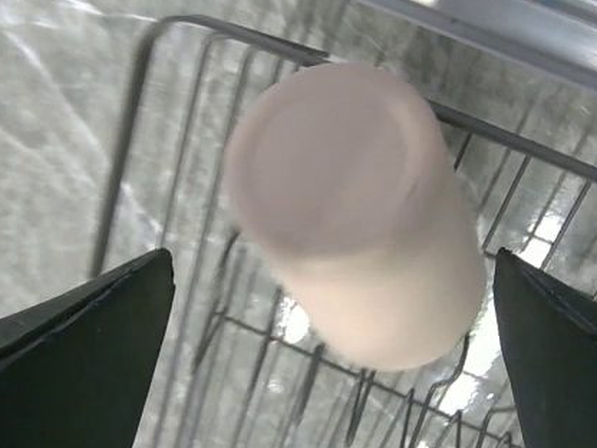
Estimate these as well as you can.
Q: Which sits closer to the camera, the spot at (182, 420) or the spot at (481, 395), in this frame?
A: The spot at (481, 395)
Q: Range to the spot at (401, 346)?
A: 21.3 centimeters
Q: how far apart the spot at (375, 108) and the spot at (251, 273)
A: 23.0 centimeters
